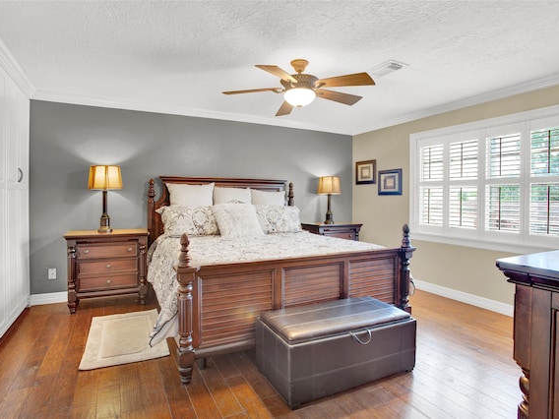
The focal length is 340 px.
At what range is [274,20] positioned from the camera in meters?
2.26

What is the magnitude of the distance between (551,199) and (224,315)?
327 centimetres

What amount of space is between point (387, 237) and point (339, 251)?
2575mm

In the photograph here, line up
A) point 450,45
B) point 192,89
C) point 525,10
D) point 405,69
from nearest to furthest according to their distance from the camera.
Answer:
1. point 525,10
2. point 450,45
3. point 405,69
4. point 192,89

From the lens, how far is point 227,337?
2383mm

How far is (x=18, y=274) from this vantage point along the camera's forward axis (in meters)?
3.40

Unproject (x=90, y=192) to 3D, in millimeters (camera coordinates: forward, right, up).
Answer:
(4059, -2262, 206)

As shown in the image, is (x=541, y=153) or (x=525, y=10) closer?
(x=525, y=10)

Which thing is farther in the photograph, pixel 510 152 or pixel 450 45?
pixel 510 152

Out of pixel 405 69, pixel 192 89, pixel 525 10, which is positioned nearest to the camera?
pixel 525 10

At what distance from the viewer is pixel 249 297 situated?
2.45m

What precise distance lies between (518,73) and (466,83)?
426 mm

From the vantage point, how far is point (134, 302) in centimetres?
397

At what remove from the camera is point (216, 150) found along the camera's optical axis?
15.5 feet

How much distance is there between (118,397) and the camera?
2088 mm

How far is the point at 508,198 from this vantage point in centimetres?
366

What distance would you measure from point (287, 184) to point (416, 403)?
3.64 m

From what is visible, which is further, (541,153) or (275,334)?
(541,153)

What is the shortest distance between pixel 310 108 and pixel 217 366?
3.27 metres

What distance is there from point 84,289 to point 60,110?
2.06 m

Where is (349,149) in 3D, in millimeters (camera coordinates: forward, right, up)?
(5805, 1202, 1034)

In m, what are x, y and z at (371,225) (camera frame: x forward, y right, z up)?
(5.43, 1.47, -0.26)

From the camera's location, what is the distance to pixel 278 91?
9.36 ft
